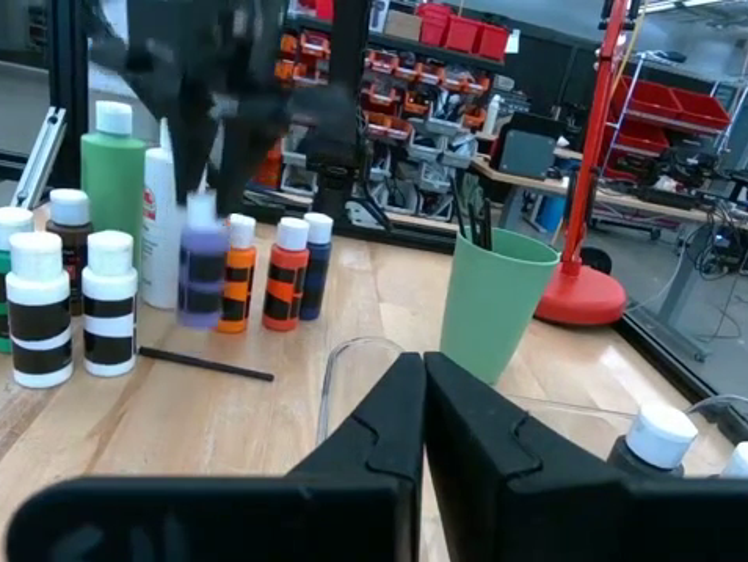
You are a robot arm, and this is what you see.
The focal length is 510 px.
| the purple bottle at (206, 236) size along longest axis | 103mm |
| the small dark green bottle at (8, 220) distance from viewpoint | 325mm |
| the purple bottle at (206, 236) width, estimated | 31mm |
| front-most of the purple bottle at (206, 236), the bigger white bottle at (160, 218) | the purple bottle |
